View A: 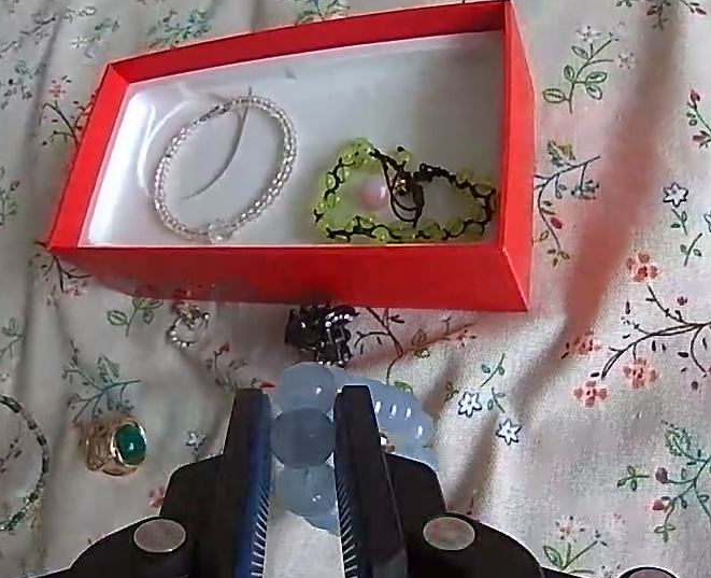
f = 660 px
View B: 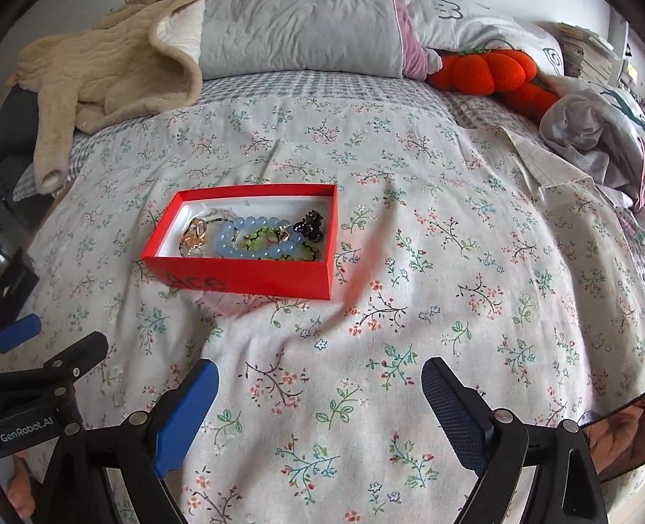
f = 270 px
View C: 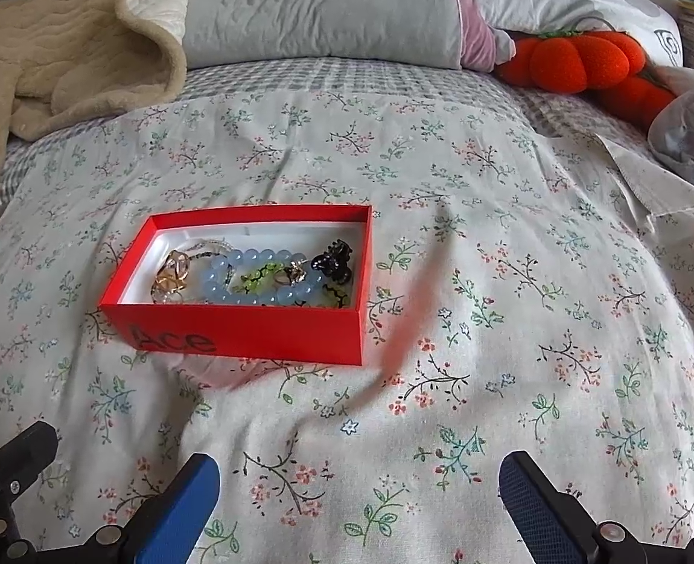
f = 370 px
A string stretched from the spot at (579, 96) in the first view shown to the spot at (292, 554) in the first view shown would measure 20.6 centimetres.
